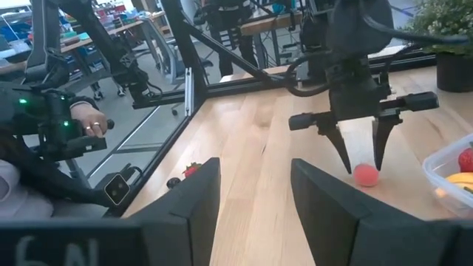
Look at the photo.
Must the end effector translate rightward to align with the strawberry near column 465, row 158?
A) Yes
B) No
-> A) Yes
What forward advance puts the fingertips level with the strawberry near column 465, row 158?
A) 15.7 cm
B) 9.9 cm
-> A) 15.7 cm
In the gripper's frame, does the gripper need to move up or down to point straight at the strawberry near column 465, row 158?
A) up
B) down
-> B) down
